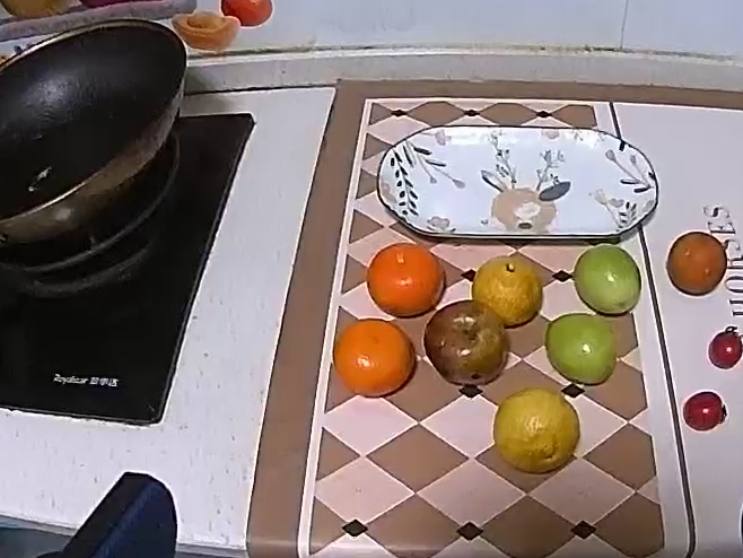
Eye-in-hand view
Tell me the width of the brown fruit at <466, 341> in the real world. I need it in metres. 0.063 metres
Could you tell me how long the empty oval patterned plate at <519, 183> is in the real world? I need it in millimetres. 281 millimetres
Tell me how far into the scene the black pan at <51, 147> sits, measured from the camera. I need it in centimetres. 65.8 centimetres
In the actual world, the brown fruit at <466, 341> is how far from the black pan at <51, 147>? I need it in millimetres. 508 millimetres
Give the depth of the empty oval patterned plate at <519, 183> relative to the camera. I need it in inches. 27.2 inches
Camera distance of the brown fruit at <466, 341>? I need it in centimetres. 51.9 centimetres
